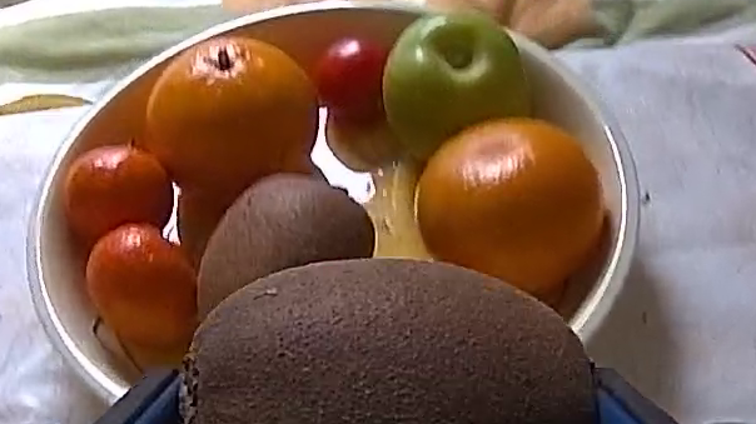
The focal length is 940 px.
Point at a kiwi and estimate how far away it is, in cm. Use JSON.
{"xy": [389, 404], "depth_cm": 11.7}
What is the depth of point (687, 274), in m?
0.305
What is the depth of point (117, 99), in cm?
34.0
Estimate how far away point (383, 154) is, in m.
0.348
